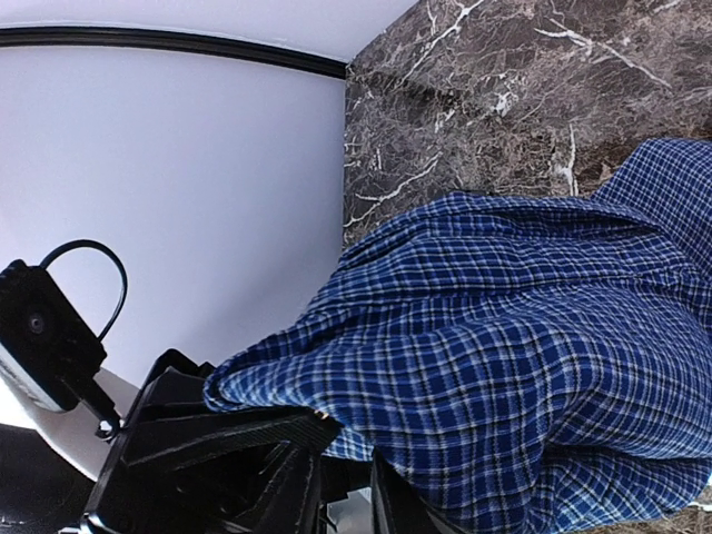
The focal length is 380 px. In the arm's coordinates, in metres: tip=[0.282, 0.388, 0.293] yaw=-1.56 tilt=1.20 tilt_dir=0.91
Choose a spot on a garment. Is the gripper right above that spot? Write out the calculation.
Garment: at (513, 345)
Spot straight below the gripper: (669, 360)
Gap right in the image ≈ 0.025 m, ignoring height (the point only appears left of the landing spot because of the viewpoint)
Gap up in the image ≈ 0.030 m
Image right, in the arm's axes = (cos(yaw), sin(yaw)) = (cos(-1.56), sin(-1.56)) = (0.011, -1.000)
Image up, in the arm's axes = (-sin(yaw), cos(yaw)) = (1.000, 0.011)
Move = gap right · image right + gap up · image up = 0.025 · (0.011, -1.000) + 0.030 · (1.000, 0.011) = (0.030, -0.025) m
New position = tip + move = (0.282, 0.388) + (0.030, -0.025) = (0.312, 0.363) m
Distance to move = √(0.030² + (-0.025)²) = 0.039 m
Lined up (within 0.02 m)? 0.039 ≥ 0.02, so no
